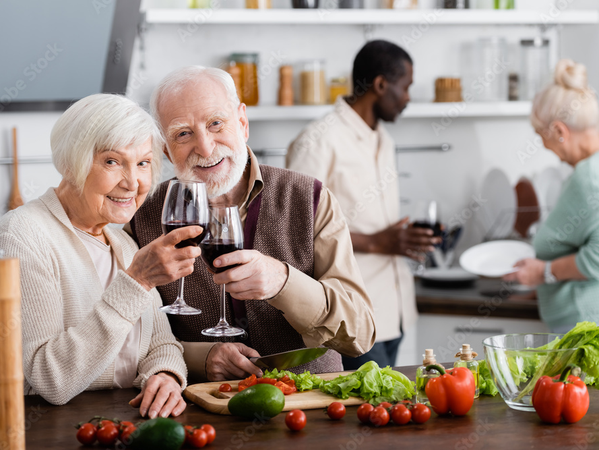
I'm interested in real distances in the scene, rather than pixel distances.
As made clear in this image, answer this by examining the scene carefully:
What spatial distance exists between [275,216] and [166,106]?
0.37 metres

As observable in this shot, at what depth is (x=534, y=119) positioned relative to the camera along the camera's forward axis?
9.39 feet

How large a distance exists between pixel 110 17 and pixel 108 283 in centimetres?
177

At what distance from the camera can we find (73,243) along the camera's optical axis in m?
1.54

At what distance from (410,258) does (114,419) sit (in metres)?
1.82

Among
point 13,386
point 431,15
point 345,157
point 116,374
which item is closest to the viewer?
point 13,386

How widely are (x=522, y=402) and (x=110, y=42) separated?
2.38 meters

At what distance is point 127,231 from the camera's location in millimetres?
1827

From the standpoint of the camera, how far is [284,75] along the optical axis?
339 centimetres

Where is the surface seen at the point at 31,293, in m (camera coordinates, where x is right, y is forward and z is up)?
(-0.52, 1.41, -0.13)

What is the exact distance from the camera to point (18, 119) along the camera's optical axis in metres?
3.11

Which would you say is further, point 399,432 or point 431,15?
point 431,15

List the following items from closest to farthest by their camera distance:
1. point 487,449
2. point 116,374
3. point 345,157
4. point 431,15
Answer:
point 487,449, point 116,374, point 345,157, point 431,15

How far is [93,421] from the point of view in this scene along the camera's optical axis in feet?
4.22

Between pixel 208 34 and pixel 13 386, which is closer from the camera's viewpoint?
pixel 13 386

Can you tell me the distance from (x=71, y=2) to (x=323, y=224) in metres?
1.72

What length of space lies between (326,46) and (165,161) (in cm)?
96

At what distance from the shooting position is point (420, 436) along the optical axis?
1203 mm

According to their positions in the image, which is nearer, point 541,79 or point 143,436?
point 143,436

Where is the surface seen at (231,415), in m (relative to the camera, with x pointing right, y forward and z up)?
(-0.12, 1.33, -0.34)

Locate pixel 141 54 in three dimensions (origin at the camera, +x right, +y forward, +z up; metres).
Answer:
(-0.71, 3.30, 0.77)

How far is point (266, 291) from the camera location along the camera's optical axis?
1505 mm

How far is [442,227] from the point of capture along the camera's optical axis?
288cm
